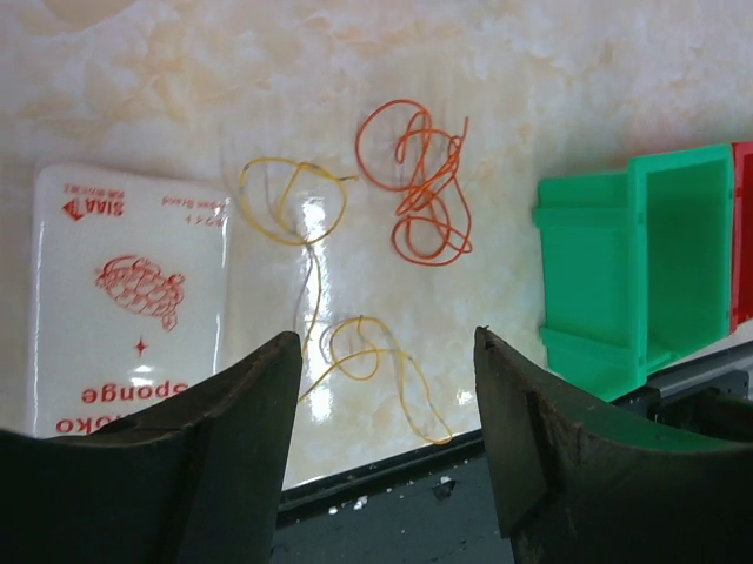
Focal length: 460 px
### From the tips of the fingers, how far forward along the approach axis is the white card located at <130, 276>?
Close to 3.4 cm.

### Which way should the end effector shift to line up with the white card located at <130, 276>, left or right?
Left, judging by the image.

